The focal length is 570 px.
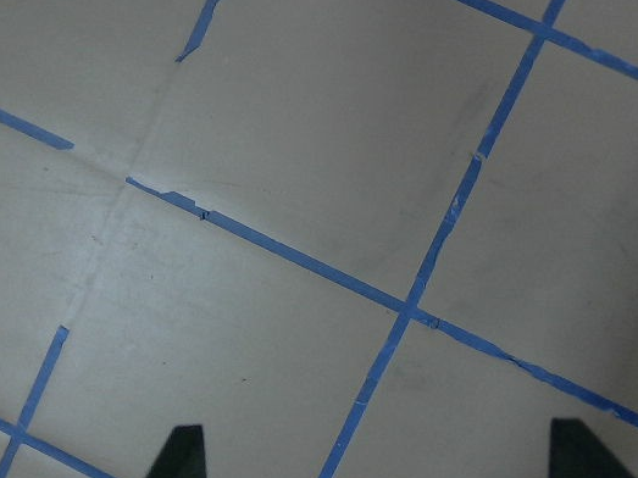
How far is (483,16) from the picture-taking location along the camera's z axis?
1.414ft

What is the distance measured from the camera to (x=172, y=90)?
458 mm

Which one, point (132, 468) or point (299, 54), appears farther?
point (132, 468)

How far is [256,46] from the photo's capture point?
449 mm

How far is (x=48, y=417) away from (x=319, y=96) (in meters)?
0.35

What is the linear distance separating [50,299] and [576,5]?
1.575 feet

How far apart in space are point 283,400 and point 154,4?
336mm

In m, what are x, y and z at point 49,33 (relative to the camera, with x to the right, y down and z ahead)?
(-0.220, -0.168, 0.464)

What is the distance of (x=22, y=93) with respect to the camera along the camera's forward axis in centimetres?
46.9

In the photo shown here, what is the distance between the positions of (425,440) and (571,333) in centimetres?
14.3

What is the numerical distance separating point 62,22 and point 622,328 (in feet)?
1.67

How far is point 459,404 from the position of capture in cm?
45.0

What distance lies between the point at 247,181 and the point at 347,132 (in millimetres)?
89

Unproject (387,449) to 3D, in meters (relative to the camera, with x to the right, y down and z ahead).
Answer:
(0.055, 0.169, 0.458)

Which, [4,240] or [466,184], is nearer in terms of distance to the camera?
[466,184]

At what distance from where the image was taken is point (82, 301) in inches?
18.71

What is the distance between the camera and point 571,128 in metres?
0.43

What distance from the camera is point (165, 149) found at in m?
0.46

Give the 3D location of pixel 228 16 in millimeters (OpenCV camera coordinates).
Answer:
(-72, -177, 450)

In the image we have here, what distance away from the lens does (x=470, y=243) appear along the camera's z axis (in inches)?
17.40
